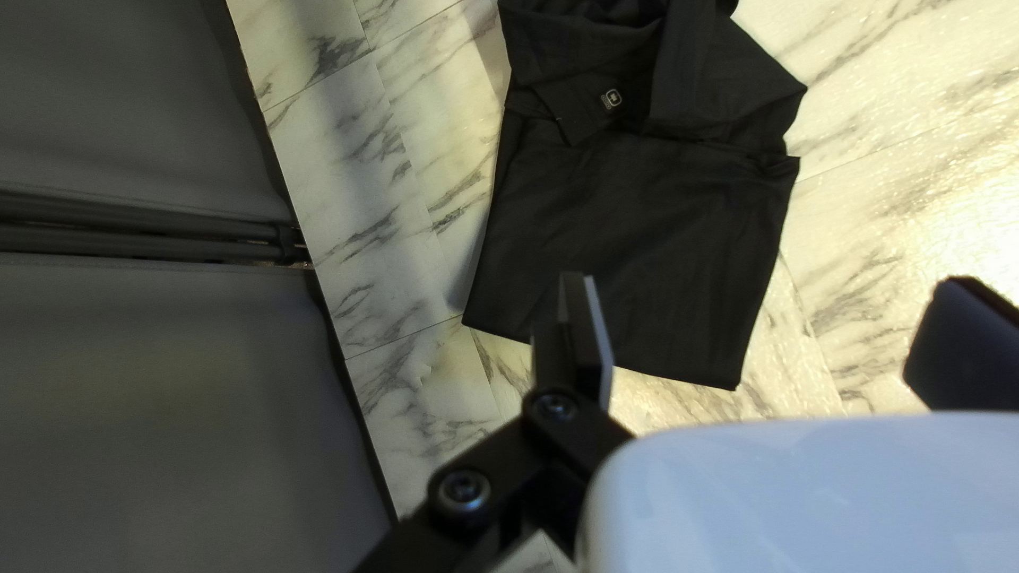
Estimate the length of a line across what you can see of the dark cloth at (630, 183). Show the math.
True size ≈ 27.1 cm
Edge pixels: (496, 168), (787, 202)
Apparent size = √((787 - 496)² + (202 - 168)²) = 293 px
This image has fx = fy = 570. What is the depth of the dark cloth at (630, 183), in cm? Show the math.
Distance from the camera = focal length × true size / apparent size = 570 × 27.1 / 293 = 52.7 cm
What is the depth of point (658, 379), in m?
0.550
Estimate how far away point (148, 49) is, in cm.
58.9
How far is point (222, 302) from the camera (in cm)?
54.8
